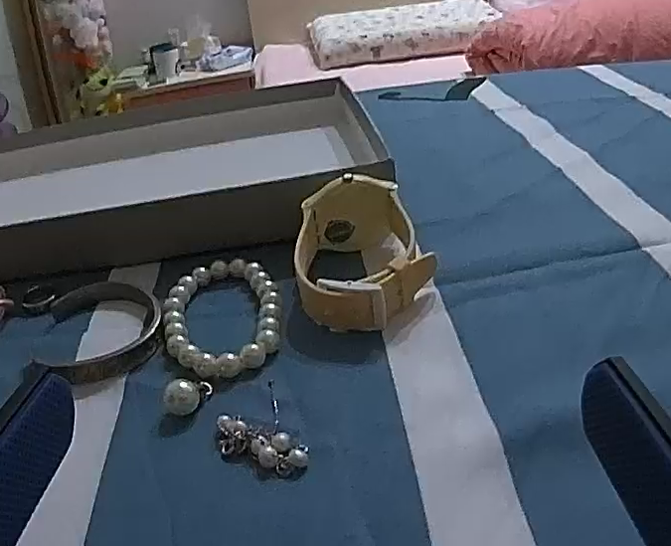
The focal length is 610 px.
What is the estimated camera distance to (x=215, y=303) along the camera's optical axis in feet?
0.899

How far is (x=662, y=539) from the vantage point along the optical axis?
0.077 m

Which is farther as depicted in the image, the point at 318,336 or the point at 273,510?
the point at 318,336

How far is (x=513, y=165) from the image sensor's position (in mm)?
364

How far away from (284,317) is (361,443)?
0.264 ft

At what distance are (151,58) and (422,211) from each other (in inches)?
83.31

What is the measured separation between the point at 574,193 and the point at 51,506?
0.962ft

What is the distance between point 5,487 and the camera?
0.082 meters

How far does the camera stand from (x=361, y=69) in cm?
181.6

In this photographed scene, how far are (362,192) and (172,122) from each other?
0.250m

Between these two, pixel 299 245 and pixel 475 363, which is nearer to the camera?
pixel 475 363

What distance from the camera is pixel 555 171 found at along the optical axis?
35.0 centimetres

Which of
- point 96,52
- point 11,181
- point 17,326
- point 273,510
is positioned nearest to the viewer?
point 273,510

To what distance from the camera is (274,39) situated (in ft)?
7.187

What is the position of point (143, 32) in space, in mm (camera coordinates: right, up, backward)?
(-758, 928, -2195)

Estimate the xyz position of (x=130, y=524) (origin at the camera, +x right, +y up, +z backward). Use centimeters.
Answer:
(-6.2, -7.9, -17.1)

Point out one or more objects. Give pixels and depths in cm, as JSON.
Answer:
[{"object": "tray", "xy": [92, 243], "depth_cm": 30.1}]

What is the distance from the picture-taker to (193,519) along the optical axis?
172mm
